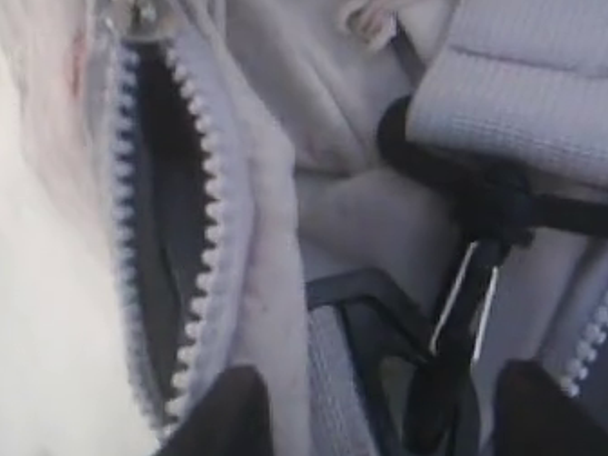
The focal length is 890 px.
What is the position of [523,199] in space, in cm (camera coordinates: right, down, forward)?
(3.7, -0.5, 14.8)

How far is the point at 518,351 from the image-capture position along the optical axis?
158 mm

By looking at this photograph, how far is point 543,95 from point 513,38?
1.3 centimetres

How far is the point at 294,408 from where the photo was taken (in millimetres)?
126

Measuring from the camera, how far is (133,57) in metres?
0.126

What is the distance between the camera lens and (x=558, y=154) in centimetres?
14.9

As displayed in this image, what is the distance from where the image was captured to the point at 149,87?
0.424 ft

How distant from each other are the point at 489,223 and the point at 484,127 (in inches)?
0.68

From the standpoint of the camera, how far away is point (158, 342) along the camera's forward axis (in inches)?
5.12

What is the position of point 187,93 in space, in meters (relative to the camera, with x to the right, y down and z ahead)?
(-0.016, -0.019, 0.123)

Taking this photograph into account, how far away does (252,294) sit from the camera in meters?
0.126

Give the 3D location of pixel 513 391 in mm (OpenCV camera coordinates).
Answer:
(25, 20, 105)

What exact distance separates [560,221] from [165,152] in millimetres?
66

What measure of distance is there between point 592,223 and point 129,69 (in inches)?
3.08

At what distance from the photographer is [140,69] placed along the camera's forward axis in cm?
12.8

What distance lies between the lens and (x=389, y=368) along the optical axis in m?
0.146
